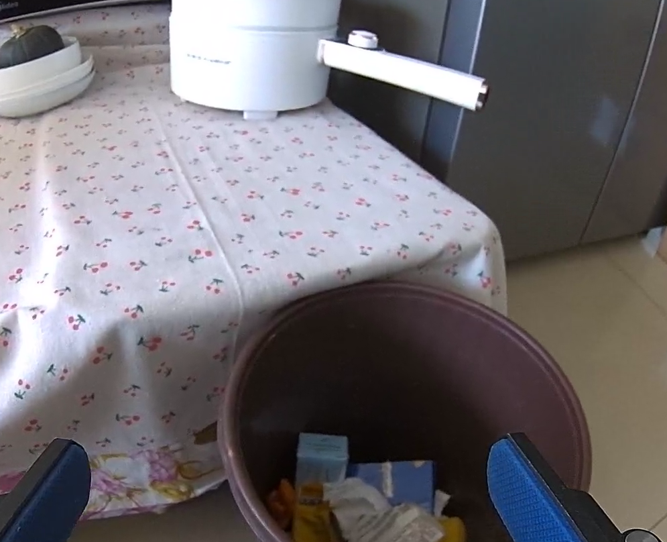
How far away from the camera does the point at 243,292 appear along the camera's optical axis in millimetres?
326

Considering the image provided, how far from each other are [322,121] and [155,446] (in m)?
0.423

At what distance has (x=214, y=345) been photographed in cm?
32.5

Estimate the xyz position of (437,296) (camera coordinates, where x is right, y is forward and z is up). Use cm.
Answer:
(8.7, 39.0, -2.1)

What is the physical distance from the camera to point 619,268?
941mm

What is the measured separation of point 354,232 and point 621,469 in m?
0.528

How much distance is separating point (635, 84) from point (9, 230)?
1.027 metres

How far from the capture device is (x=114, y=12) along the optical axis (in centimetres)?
62.5

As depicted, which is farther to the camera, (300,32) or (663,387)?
(663,387)

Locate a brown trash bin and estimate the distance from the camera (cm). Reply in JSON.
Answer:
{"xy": [399, 324], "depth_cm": 40.3}

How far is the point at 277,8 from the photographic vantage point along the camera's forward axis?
0.491 metres

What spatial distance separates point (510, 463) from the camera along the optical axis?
0.318 feet

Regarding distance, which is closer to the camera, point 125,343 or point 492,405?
point 125,343

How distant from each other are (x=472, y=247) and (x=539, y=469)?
0.339 metres

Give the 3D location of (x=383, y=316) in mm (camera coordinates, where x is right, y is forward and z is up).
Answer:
(42, 396, -38)

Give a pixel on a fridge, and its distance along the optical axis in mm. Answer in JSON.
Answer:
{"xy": [560, 42], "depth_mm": 607}

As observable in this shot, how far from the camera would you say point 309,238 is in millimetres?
371

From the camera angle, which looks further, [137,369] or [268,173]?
[268,173]

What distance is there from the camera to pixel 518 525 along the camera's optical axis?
8.9cm
